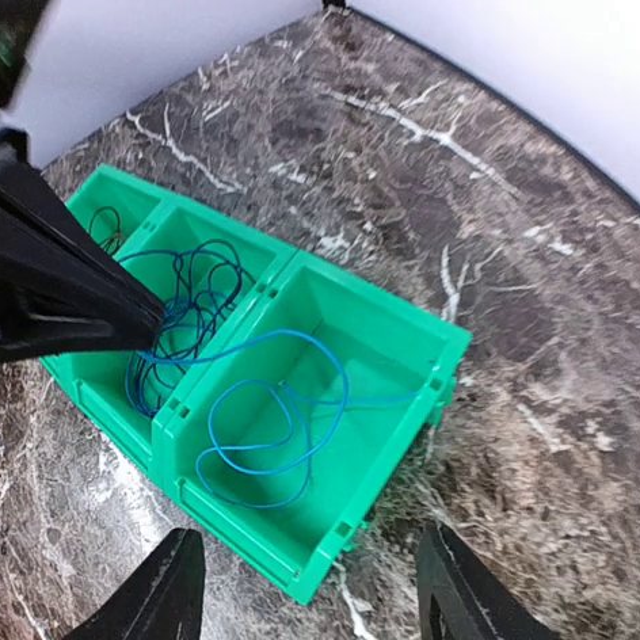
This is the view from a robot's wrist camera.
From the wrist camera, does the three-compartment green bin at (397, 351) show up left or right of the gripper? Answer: Right.
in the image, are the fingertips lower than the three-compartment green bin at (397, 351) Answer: Yes.
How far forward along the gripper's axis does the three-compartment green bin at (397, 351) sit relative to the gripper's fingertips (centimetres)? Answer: 20.6 centimetres.
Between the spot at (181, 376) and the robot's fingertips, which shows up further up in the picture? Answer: The spot at (181, 376).
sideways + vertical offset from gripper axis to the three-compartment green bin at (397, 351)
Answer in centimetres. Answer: Right by 5.9 centimetres; down by 6.7 centimetres.
